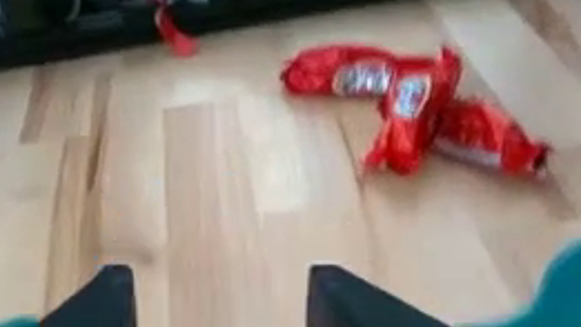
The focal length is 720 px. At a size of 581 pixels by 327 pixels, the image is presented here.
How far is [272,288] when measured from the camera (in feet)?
1.005

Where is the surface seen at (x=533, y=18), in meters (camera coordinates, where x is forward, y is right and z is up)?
(0.467, 0.143, 0.087)

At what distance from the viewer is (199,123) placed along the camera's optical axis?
0.407 metres

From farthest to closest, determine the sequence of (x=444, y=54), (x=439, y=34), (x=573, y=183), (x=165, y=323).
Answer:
(x=439, y=34)
(x=444, y=54)
(x=573, y=183)
(x=165, y=323)

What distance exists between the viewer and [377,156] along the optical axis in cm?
35.7

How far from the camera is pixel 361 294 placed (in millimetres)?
96

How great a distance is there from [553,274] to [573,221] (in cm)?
12.2

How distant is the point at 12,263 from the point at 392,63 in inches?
8.79

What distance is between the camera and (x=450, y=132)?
36.2 cm

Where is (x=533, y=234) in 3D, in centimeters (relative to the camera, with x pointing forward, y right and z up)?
(32.2, 9.8, -3.0)

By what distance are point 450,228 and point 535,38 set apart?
17.1 centimetres

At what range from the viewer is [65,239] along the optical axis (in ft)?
1.110

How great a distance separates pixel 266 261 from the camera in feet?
1.045

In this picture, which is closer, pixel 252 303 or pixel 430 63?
pixel 252 303

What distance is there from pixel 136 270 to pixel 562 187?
192 mm

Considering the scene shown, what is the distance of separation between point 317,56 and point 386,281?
0.160 meters

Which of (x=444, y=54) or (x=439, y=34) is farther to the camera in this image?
(x=439, y=34)

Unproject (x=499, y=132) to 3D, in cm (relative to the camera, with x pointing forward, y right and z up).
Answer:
(34.4, 9.1, 1.4)

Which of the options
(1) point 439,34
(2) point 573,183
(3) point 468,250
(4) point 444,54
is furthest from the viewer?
(1) point 439,34

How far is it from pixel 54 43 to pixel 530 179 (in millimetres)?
308

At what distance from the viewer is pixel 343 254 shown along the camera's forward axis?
0.318m

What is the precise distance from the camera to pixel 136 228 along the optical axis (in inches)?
13.44

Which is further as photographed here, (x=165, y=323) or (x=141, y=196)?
(x=141, y=196)
